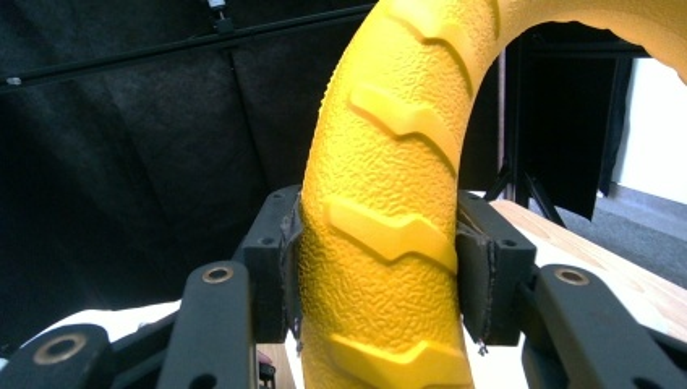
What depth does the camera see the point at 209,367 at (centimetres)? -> Around 5.2 centimetres.
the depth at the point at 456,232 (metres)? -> I'd say 0.087 metres.
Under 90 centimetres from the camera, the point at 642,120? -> No
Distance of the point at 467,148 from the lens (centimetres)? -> It's 153.1 centimetres away.
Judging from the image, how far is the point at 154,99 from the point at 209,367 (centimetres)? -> Around 119.9 centimetres.
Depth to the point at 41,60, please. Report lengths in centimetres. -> The depth is 93.7 centimetres.
